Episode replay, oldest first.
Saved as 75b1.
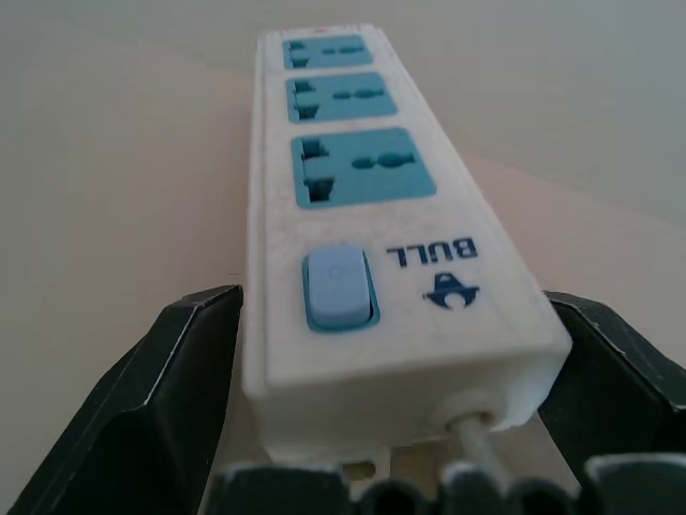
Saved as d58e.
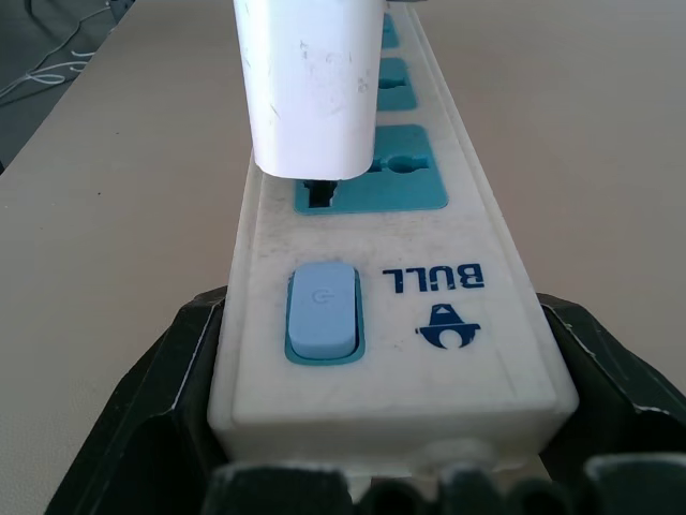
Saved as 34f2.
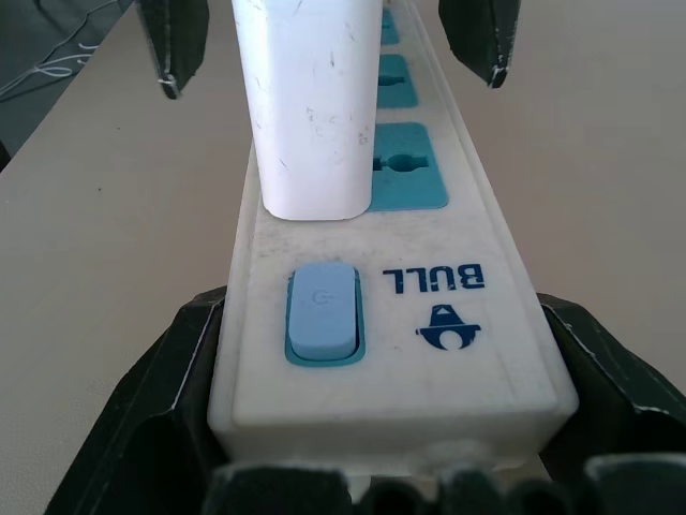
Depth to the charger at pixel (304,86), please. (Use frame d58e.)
6.7 cm
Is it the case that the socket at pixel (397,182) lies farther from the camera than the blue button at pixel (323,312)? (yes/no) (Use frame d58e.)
yes
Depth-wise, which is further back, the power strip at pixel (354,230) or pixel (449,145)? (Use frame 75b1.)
pixel (449,145)
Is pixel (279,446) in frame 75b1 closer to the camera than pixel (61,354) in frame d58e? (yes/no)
yes
